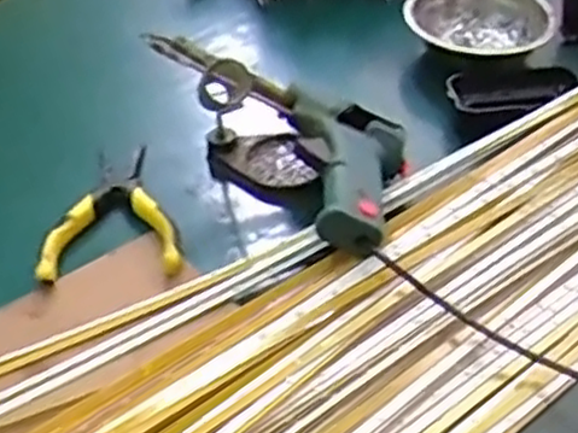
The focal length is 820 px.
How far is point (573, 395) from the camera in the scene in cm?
43.6

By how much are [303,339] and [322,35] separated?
0.370 meters

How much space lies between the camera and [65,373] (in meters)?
0.466

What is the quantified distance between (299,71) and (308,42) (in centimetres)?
3.0

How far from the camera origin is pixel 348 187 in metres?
0.502

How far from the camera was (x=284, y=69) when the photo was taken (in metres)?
0.736

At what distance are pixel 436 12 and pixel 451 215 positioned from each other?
269mm

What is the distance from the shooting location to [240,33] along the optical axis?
764 millimetres

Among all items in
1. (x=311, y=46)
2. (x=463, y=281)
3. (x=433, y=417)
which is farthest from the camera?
(x=311, y=46)

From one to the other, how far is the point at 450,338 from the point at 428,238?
0.068 meters

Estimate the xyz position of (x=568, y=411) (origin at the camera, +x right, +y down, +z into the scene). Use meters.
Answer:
(0.153, 0.107, 0.435)

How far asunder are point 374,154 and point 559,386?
0.635ft

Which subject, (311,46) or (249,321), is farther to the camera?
(311,46)

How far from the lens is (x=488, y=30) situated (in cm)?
69.2

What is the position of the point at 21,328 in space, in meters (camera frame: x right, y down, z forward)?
(-0.156, 0.066, 0.497)

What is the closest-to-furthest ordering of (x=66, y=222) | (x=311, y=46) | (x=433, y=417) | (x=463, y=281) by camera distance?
1. (x=433, y=417)
2. (x=463, y=281)
3. (x=66, y=222)
4. (x=311, y=46)

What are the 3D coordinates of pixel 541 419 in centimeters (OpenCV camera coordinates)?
(13.7, 11.0, 43.5)

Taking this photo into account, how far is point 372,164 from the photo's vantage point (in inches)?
21.07

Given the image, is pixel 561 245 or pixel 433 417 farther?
pixel 561 245

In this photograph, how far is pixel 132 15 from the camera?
78.5cm

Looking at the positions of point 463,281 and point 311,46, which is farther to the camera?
point 311,46

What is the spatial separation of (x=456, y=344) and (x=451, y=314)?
17 mm

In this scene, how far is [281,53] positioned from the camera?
2.446 ft
